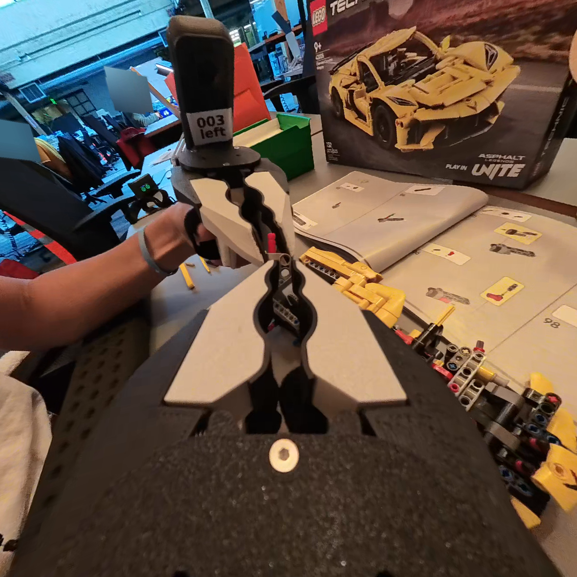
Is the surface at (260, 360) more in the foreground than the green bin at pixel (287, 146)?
yes
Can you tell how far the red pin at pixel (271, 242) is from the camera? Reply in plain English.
The red pin at pixel (271, 242) lies at roughly 0.148 m from the camera.
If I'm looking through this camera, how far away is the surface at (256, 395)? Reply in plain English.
Seen from the camera, the surface at (256, 395) lies at a depth of 0.072 m.
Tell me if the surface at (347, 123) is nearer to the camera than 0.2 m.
no
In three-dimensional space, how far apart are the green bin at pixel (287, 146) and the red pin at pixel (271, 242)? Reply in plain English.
The direct distance between the green bin at pixel (287, 146) and the red pin at pixel (271, 242) works out to 0.465 m.
